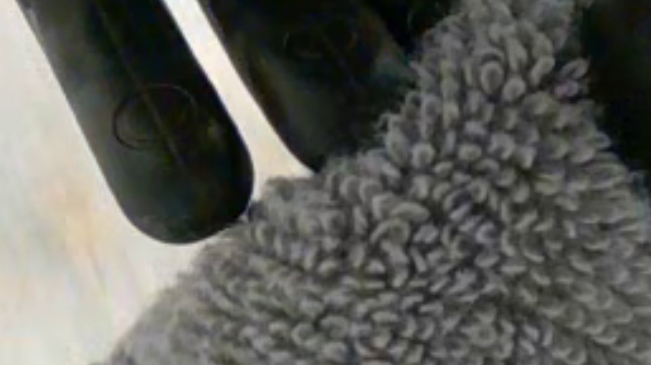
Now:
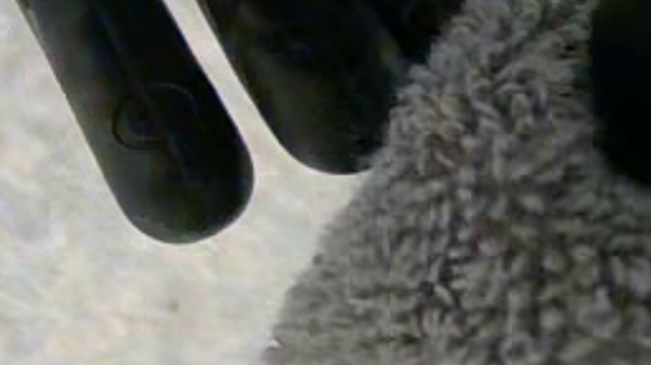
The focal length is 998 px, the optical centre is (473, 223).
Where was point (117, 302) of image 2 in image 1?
out of view
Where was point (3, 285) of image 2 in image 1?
out of view
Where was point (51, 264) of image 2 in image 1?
out of view
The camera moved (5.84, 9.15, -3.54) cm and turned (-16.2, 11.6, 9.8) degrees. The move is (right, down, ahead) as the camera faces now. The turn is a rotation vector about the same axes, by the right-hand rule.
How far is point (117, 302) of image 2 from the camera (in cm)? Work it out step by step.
In image 1: out of view, so can't triangulate
Depth by eye ≈ 55.7 cm
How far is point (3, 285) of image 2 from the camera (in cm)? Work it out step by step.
In image 1: out of view, so can't triangulate
Depth by eye ≈ 53.0 cm
